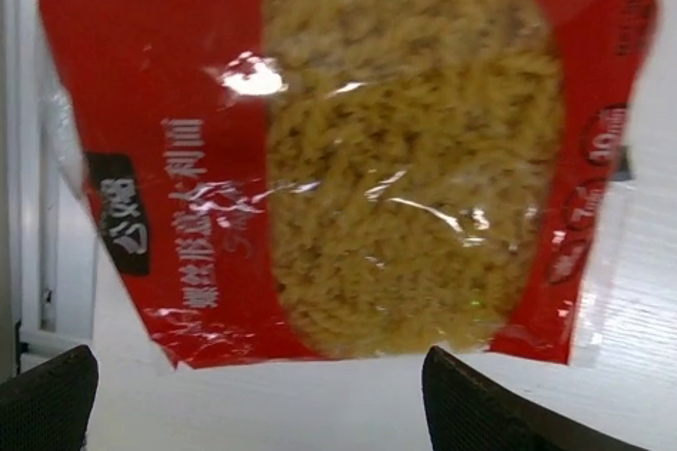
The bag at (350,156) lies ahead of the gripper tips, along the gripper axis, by 76 millimeters.
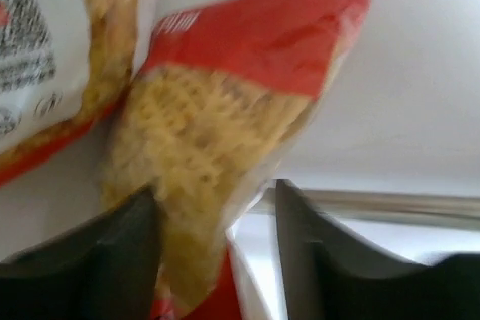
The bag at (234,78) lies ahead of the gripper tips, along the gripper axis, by 24 millimeters.
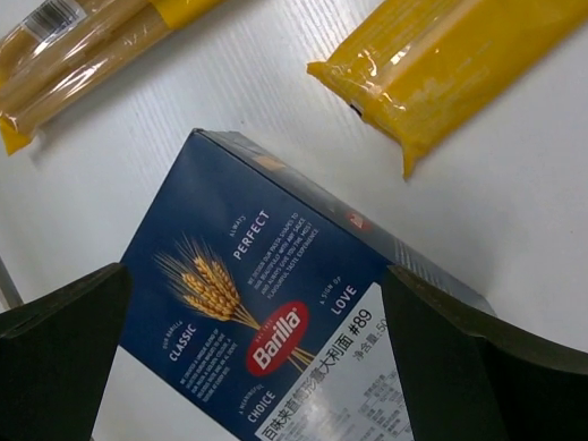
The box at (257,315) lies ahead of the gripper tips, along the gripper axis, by 31 millimeters.
